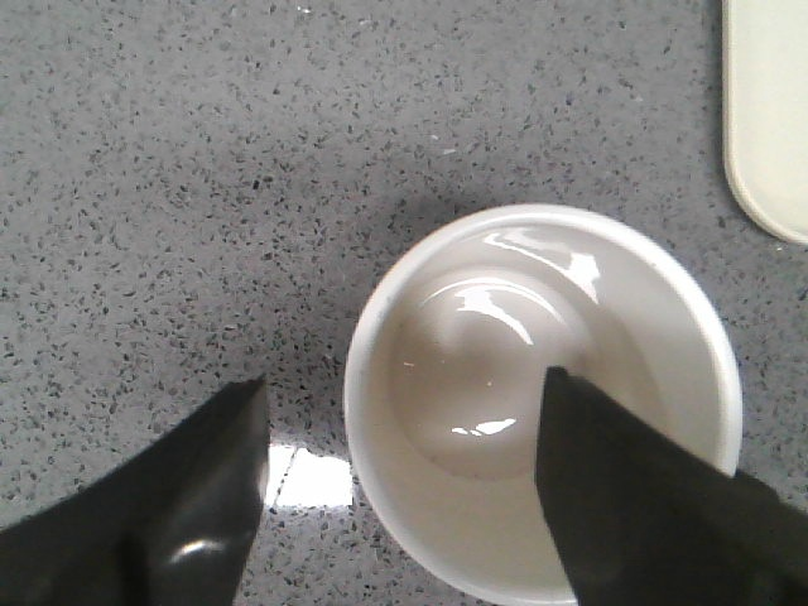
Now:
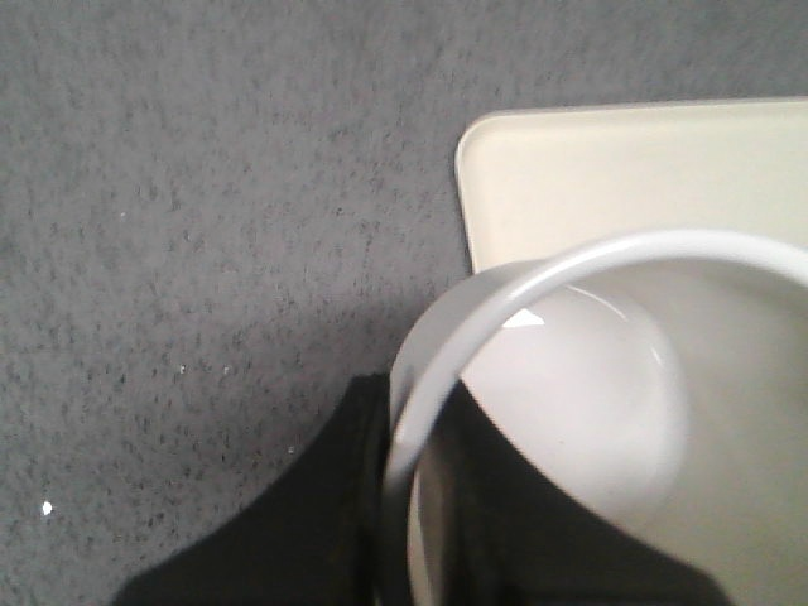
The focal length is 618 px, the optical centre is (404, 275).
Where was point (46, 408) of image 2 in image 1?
[140, 34]
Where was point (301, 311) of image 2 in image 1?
out of view
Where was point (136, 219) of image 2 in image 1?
out of view
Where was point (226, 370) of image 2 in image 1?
[363, 28]
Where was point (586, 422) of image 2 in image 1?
out of view
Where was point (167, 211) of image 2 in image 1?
out of view
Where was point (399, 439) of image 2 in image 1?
moved
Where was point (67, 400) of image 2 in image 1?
[166, 29]
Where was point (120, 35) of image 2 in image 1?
out of view
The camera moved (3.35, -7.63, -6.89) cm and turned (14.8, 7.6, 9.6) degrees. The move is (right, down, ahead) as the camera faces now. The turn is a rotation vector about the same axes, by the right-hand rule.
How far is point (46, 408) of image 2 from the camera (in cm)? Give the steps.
Same point in image 1: (140, 34)
Lens distortion: small
Corrected for the turn = (140, 34) rotated by (-14.8, -7.6, -9.6) degrees = (31, 247)
Parallax in y = 247 − 408 = -161 px
Pixels from centre = 247 − 275 = -28 px
Depth = (focal length × move down − pixels from centre × move ahead) ÷ parallax = (618 × (-7.63) − (-28) × (-6.89)) ÷ (-161) = (-4715.34 − 192.92) ÷ (-161) = -4908.26 ÷ (-161) = 30.5 cm
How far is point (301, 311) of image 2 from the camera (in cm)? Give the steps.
Same point in image 1: out of view, so can't triangulate
Depth ≈ 34.8 cm
